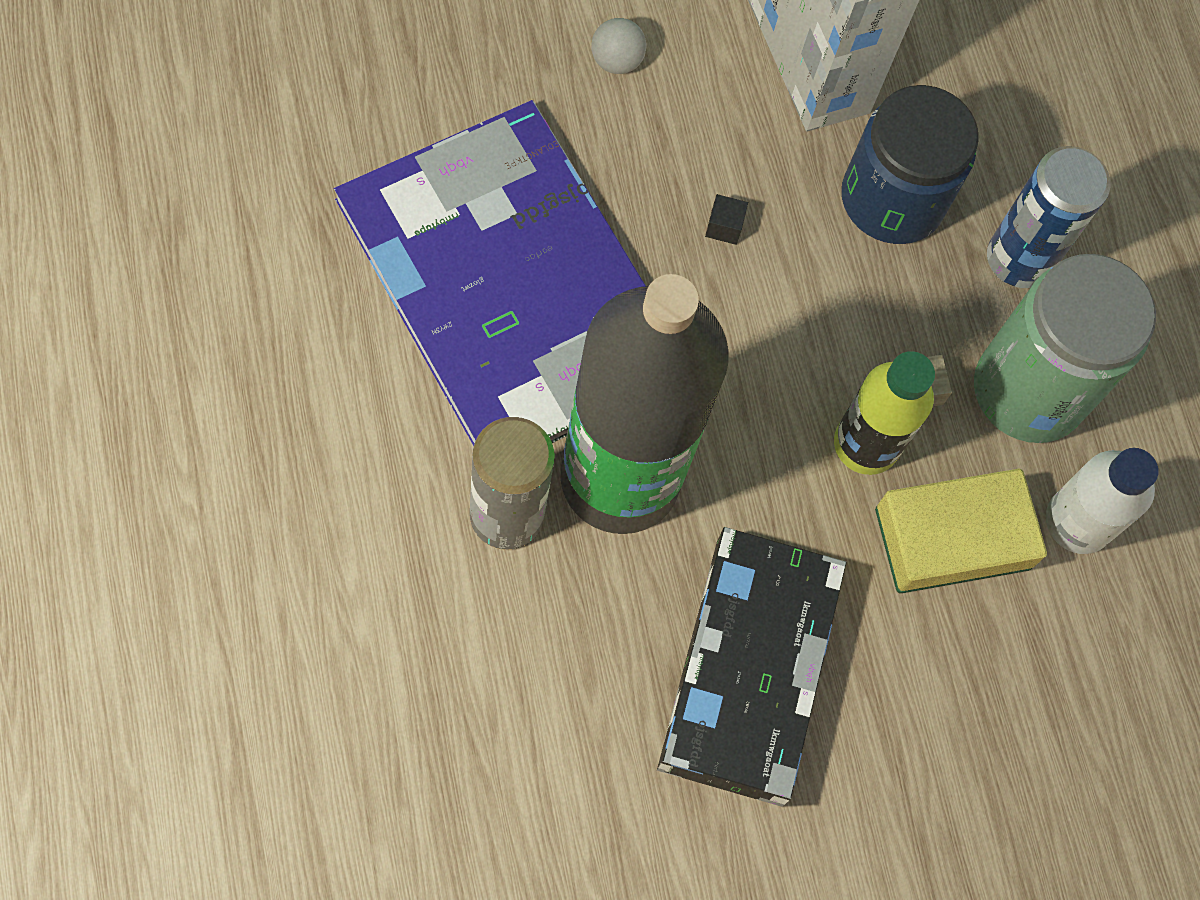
In this image, the depth of the jar at pixel (1065, 347) is roughly 1.22 m.
In this image, the depth of the sponge at pixel (960, 530) is roughly 1.29 m.
In this image, the depth of the can at pixel (510, 482) is roughly 1.18 m.
In this image, the depth of the cube at pixel (726, 219) is roughly 1.37 m.
In this image, the depth of the surface at (865, 33) is roughly 1.31 m.
In this image, the depth of the surface at (1192, 230) is roughly 1.43 m.
The surface at (1001, 476) lies at roughly 1.31 m from the camera.
The depth of the surface at (629, 747) is 1.26 m.
